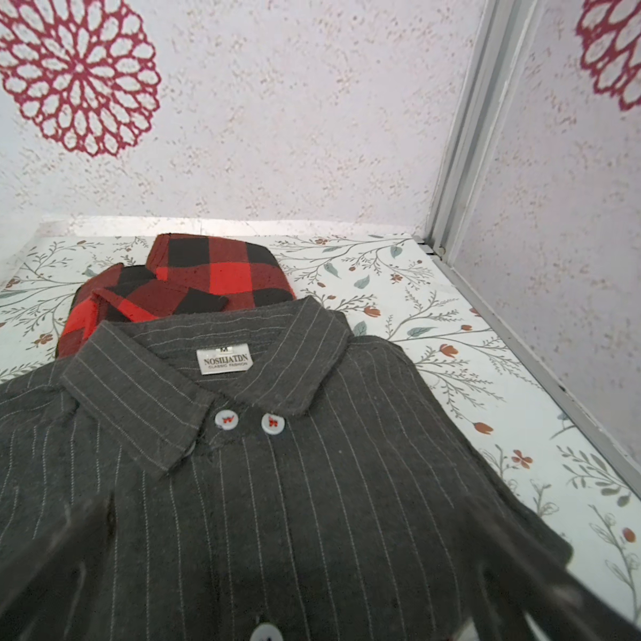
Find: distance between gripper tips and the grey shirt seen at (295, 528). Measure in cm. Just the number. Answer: 5.2
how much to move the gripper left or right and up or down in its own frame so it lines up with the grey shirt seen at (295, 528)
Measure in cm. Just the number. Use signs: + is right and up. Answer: 0.4, -4.4
